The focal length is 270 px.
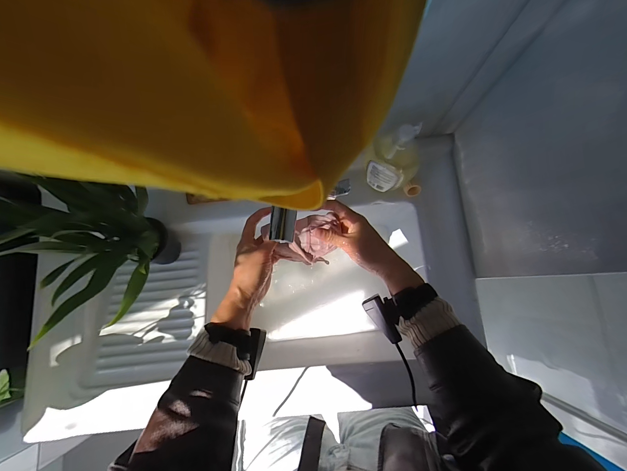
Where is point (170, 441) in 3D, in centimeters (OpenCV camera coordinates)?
(-13.9, 20.0, 26.7)

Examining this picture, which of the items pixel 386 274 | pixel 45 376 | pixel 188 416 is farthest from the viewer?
pixel 45 376

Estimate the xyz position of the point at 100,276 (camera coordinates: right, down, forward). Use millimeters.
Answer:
(-268, 51, 345)

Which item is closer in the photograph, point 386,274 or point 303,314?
point 386,274

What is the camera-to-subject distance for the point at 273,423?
558 mm

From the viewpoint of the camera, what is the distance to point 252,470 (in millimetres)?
489

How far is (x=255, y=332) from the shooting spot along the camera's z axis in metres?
0.397

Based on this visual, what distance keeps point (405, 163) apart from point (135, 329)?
1.977 ft

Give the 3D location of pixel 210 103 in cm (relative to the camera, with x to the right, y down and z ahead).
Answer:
(-19.3, -24.6, 51.1)

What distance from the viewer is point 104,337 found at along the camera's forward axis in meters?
0.533

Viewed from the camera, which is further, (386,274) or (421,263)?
(421,263)

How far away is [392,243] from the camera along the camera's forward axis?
0.620 meters

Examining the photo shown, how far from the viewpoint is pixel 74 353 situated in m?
0.510

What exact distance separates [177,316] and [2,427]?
12.40 inches

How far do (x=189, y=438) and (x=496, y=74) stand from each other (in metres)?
0.581

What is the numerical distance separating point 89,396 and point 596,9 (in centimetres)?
86.3

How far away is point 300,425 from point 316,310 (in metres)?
0.218

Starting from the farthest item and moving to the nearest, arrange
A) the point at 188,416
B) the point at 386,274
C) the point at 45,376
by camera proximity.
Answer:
the point at 45,376 → the point at 386,274 → the point at 188,416

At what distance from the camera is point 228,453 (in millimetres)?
303

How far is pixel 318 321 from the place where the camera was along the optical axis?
24.25 inches

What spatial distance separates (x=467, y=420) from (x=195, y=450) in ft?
0.954

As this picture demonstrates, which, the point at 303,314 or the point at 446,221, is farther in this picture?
the point at 303,314

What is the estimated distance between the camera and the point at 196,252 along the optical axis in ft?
1.933
